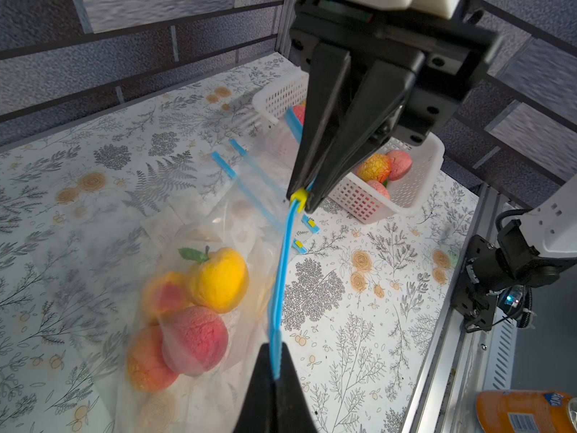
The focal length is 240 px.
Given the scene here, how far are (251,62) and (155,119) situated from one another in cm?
36.1

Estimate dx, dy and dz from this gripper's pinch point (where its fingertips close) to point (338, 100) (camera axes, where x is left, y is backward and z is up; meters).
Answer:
(-0.034, -0.039, 0.109)

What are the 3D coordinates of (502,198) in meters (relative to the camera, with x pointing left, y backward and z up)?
(-0.557, -0.682, 0.044)

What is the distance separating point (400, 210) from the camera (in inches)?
15.57

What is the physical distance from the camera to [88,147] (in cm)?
41.2

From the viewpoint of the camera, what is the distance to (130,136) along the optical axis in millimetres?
451

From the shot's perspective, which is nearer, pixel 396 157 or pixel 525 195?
pixel 396 157

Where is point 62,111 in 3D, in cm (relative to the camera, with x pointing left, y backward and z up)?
(43.5, -43.2, 18.9)

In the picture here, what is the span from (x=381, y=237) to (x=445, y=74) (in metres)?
0.404

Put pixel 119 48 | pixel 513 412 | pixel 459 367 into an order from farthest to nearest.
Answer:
pixel 119 48 → pixel 459 367 → pixel 513 412

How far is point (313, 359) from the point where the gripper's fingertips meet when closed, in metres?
0.291

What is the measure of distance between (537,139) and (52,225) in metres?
0.963

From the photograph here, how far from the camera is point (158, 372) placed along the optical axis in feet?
0.807

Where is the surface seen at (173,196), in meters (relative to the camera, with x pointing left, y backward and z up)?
(0.202, -0.410, 0.032)

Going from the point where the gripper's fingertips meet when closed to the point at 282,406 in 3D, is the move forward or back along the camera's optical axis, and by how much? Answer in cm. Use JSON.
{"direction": "back", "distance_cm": 2.9}

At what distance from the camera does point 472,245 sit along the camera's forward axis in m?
0.544

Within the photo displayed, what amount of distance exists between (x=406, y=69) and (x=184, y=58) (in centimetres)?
63.6

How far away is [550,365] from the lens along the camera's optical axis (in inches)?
17.95

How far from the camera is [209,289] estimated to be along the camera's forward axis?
0.252 m

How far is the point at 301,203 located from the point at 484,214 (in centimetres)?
67.1

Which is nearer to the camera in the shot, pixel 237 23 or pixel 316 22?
pixel 316 22

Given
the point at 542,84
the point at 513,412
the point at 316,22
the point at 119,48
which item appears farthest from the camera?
the point at 542,84

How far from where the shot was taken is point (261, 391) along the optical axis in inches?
2.74

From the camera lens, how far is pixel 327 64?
0.127 meters

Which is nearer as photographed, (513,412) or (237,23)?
(513,412)

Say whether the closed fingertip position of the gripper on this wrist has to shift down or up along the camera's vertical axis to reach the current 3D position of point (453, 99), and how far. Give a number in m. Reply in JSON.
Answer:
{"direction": "up", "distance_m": 0.104}

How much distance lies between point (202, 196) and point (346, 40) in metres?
0.362
